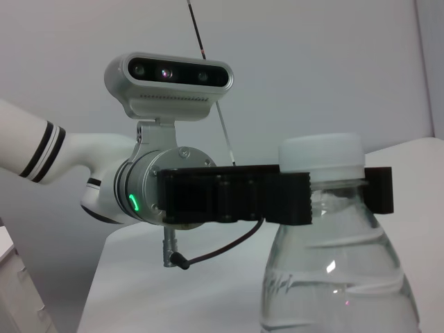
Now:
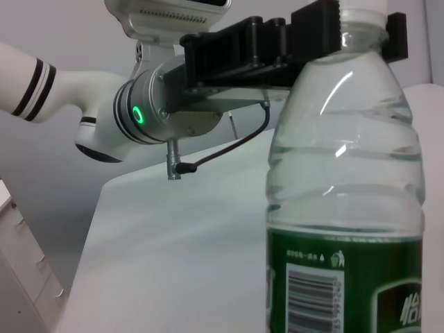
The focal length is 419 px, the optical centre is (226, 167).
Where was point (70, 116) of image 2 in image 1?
[77, 168]
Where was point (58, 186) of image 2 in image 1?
[62, 238]
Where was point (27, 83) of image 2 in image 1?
[36, 146]
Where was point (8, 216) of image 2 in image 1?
[11, 263]
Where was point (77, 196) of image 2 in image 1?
[80, 248]
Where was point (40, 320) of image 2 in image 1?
out of view
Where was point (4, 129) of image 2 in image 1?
[11, 182]
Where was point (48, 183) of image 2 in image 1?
[53, 235]
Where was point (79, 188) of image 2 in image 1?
[83, 240]
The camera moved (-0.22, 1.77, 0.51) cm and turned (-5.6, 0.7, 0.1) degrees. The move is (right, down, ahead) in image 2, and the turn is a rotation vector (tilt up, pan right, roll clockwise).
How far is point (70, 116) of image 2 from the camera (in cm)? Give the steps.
Same point in image 1: (77, 168)
Lens distortion: small
Without the rotation = (77, 168) rotated by (5.6, -0.7, -0.1) degrees = (70, 127)
Disparity in y = 127 - 116 = 11 px
Pixels from centre = 127 - 167 = -40 px
Depth = (focal length · move down - pixels from centre · move ahead) / disparity = (419 · 1.77 - (-40) · 0.51) / 11 = (741.63 - (-20.4)) / 11 = 762.03 / 11 = 69.3 cm
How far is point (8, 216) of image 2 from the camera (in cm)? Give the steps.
Same point in image 1: (11, 263)
Lens distortion: small
Without the rotation = (11, 263) rotated by (5.6, -0.7, -0.1) degrees = (8, 222)
Disparity in y = 222 - 216 = 6 px, too small to triangulate
Estimated depth ≈ 145.1 cm
